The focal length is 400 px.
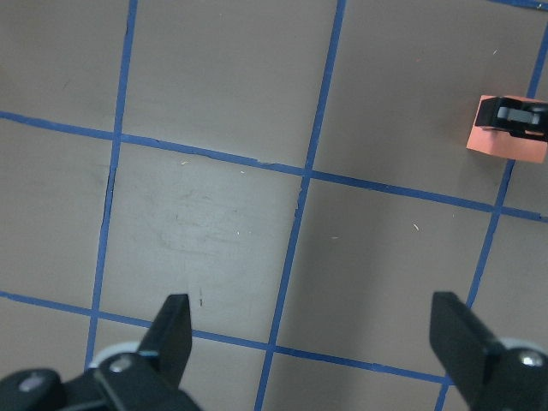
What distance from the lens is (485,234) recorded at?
50.0 cm

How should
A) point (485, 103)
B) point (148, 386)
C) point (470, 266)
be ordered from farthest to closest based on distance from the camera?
point (470, 266), point (485, 103), point (148, 386)

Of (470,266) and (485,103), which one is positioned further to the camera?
(470,266)

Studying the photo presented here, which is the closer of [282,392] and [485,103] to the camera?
[485,103]

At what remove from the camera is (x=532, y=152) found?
436mm

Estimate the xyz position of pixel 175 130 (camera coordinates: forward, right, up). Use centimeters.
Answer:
(49.2, -12.5, 9.5)

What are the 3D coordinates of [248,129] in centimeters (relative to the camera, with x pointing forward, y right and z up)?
(49.0, -3.4, 9.6)

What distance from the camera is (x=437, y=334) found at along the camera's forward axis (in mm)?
134

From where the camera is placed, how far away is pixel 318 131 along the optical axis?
0.489 meters

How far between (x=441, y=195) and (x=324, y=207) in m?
0.145

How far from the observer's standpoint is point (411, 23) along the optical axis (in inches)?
18.62

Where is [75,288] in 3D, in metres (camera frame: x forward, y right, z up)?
(0.517, -0.261, -0.107)

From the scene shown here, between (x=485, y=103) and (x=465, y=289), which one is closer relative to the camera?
(x=485, y=103)

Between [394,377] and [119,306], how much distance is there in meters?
0.372

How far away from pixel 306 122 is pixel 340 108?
44 mm

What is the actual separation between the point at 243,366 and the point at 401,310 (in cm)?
21.8

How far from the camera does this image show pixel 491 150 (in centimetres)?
44.8

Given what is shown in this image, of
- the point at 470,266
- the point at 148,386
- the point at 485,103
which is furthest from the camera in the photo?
the point at 470,266

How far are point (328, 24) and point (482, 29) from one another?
0.185 m

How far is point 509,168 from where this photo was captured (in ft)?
1.609

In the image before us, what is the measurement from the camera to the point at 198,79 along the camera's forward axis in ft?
1.588

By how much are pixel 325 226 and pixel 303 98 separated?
161mm

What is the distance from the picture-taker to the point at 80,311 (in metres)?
0.520
